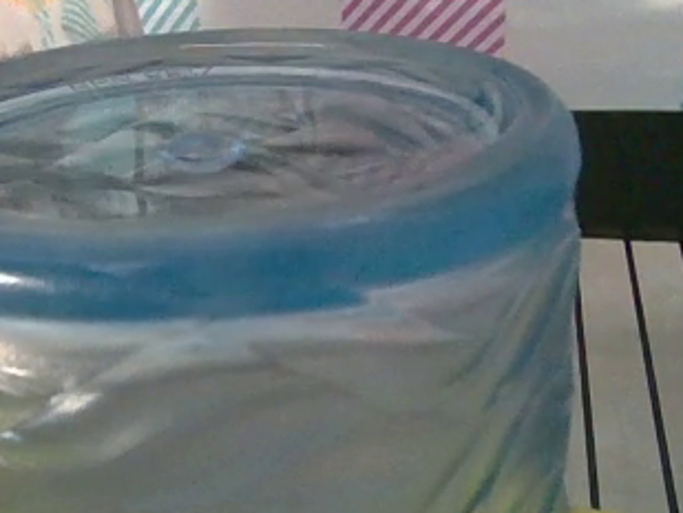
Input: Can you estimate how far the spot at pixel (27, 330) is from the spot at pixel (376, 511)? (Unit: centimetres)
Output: 2.8cm
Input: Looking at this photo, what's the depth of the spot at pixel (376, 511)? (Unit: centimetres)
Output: 6.5cm
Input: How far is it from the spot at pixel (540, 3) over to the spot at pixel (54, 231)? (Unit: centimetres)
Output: 43.9cm
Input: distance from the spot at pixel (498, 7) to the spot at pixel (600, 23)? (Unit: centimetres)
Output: 5.0cm
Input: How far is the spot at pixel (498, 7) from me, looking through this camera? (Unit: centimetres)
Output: 46.6cm
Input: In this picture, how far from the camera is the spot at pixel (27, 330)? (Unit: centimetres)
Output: 5.8cm
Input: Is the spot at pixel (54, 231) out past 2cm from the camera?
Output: yes
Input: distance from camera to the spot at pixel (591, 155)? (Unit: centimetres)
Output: 31.3cm
